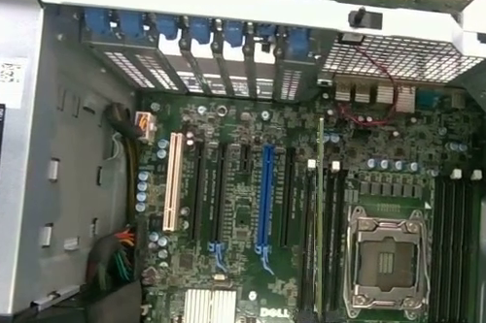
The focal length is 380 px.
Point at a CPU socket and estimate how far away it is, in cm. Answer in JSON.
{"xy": [385, 277], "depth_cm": 35.5}
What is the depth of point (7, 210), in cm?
19.6
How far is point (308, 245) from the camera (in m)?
0.352
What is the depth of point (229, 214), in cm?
34.9
